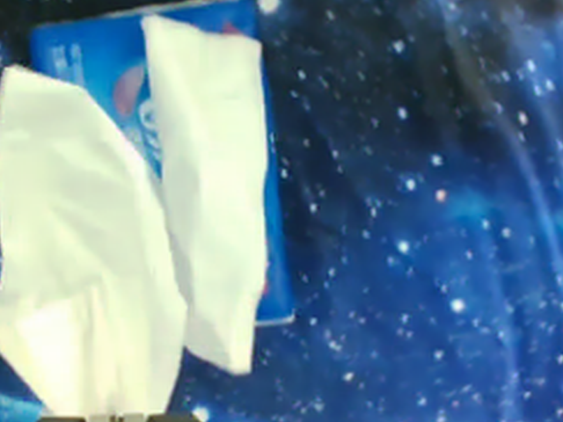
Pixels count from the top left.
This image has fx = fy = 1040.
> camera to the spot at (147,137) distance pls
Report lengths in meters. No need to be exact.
About 0.41 meters.
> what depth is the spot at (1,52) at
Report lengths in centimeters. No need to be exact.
The depth is 45 centimeters.
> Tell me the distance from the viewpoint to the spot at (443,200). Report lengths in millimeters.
The spot at (443,200) sits about 492 millimeters away.
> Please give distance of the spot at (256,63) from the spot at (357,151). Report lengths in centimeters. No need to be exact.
Around 9 centimeters, point to point.
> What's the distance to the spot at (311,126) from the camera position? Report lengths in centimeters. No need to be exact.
Roughly 48 centimeters from the viewpoint.
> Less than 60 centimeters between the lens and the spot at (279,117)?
yes
